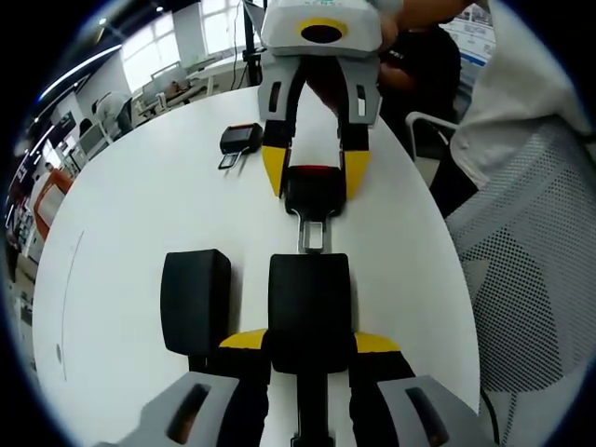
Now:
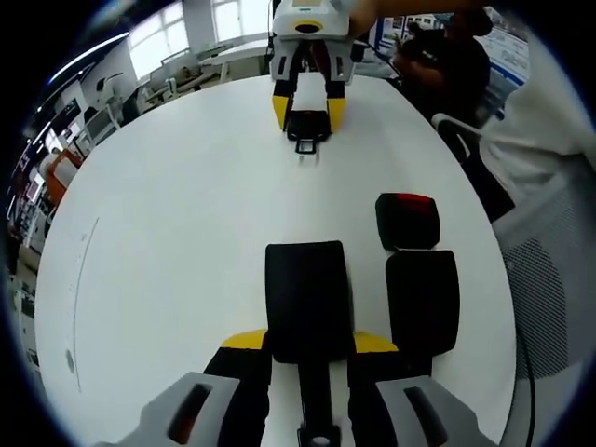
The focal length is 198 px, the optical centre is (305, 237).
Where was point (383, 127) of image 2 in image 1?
[323, 127]
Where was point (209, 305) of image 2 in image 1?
[142, 294]
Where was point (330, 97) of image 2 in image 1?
moved
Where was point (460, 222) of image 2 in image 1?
[395, 215]
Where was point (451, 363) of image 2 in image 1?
hidden
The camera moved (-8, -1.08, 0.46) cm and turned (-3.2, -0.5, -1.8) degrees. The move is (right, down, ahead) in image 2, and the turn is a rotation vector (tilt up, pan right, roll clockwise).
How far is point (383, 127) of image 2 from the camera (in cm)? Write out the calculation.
In image 1: (323, 127)
Lens distortion: too large to triangulate
Depth by eye ~ 24.0 cm
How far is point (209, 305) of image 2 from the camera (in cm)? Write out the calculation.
In image 1: (142, 294)
Lens distortion: too large to triangulate
Depth by eye ~ 13.1 cm
